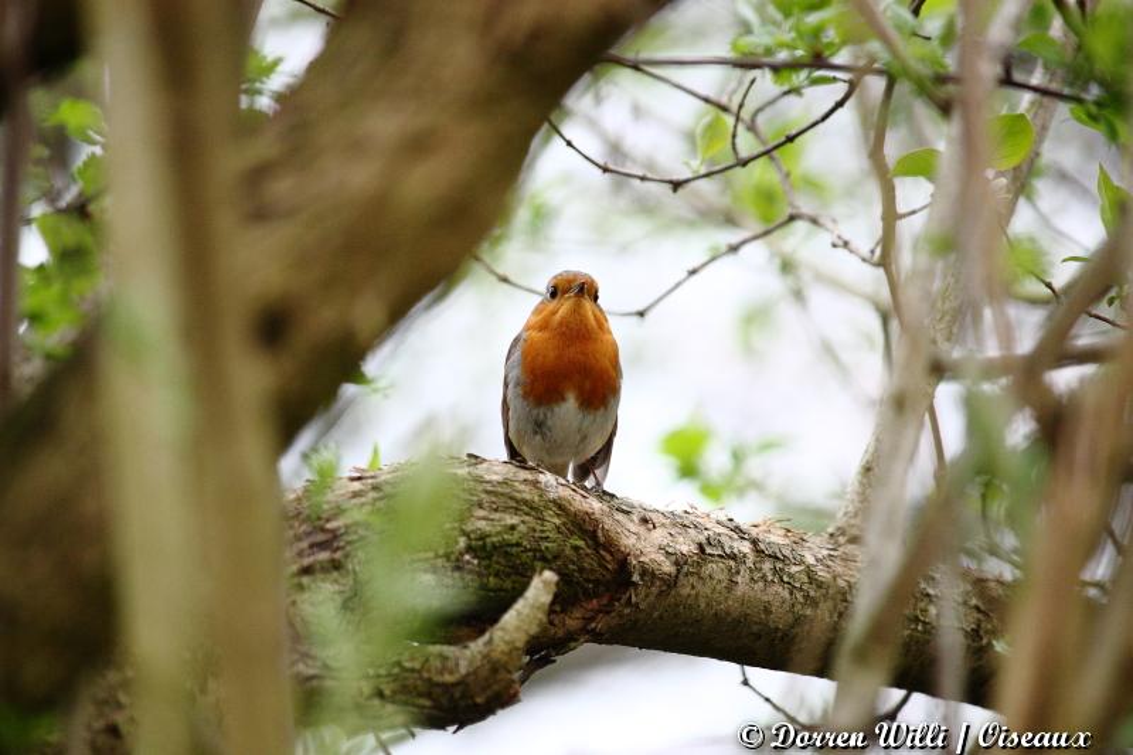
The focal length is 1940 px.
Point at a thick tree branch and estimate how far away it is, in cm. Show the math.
Pixel: (599, 592)
Opposite edges: (111, 706), (1003, 614)
Size in pixels = √((1003 - 111)² + (706 - 614)²) = 897 px
True size ≈ 60.6 cm
Depth = focal length · true size / size in pixels = 1940 · 60.6 / 897 = 131.1 cm
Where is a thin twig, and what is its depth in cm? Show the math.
Pixel: (822, 65)
Opposite edges: (605, 57), (1085, 99)
Size in pixels = √((1085 - 605)² + (99 - 57)²) = 482 px
True size ≈ 25.3 cm
Depth = focal length · true size / size in pixels = 1940 · 25.3 / 482 = 101.8 cm
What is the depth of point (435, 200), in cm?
81.9
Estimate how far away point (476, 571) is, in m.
1.246
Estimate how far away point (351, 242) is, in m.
0.808
